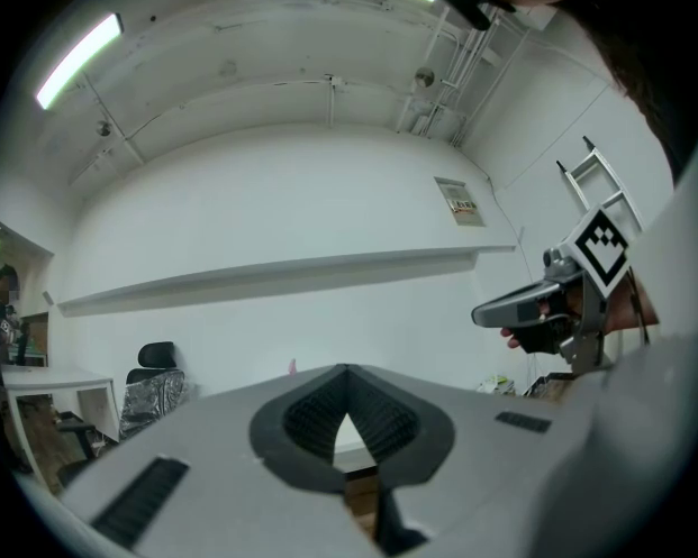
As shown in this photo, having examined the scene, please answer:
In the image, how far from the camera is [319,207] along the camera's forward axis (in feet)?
3.457

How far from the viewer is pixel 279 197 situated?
103.6 centimetres

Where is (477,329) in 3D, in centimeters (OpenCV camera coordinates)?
(103.0, 40.4, 114.2)

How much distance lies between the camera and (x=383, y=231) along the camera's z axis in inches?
41.98

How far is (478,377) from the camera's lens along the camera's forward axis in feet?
3.382

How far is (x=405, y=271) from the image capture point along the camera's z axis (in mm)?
1183

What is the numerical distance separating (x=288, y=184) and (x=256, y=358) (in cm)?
116.8

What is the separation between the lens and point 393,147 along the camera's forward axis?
1431 millimetres

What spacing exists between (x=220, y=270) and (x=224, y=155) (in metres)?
1.149

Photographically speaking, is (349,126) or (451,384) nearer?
(451,384)

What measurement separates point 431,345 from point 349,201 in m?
1.138

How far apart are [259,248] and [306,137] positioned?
122.1cm

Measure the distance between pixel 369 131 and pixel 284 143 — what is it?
892 mm

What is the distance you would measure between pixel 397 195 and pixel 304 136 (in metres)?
1.069

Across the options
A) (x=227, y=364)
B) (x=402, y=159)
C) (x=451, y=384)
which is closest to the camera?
(x=227, y=364)

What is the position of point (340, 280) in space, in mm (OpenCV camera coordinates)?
(-58, 7, 1090)

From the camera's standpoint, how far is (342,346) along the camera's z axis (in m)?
0.971

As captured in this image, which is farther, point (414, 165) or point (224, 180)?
point (414, 165)

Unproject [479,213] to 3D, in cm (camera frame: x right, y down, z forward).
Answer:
(129.7, -65.6, 138.9)

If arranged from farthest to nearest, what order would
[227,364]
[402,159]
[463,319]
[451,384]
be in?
[402,159]
[463,319]
[451,384]
[227,364]

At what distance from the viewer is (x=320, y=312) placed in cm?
101.1

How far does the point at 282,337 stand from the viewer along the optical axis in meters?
0.934

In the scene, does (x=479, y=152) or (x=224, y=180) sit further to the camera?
(x=479, y=152)
